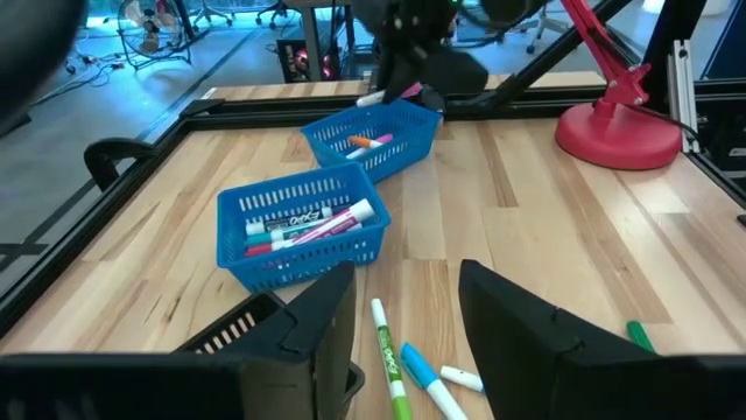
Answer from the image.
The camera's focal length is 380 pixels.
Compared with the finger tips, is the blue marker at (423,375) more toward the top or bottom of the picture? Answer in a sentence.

The blue marker at (423,375) is closer to the bottom edge than the finger tips.

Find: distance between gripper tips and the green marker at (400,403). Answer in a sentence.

Measured from the fingertips, the green marker at (400,403) is 18.8 centimeters away.

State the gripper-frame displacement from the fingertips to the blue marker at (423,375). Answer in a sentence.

The fingertips will meet the blue marker at (423,375) after a gripper-frame move of 2.5 centimeters right, 14.9 centimeters down and 12.1 centimeters forward.

